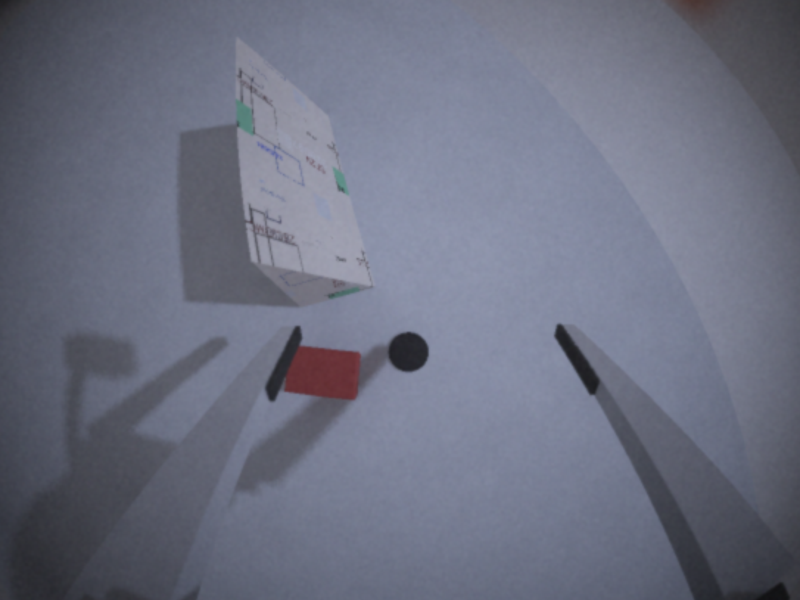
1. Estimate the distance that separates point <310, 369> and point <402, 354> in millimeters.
61 mm
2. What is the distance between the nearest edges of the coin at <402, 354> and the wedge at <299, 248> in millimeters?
34 mm
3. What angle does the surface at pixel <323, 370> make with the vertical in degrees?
90°
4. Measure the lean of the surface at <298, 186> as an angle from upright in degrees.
27°
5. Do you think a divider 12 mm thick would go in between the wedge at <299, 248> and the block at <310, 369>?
yes
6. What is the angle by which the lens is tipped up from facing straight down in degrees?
12°
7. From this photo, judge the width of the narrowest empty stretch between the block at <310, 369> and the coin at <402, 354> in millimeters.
17 mm
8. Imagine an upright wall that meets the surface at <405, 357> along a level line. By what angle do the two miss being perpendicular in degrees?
0°
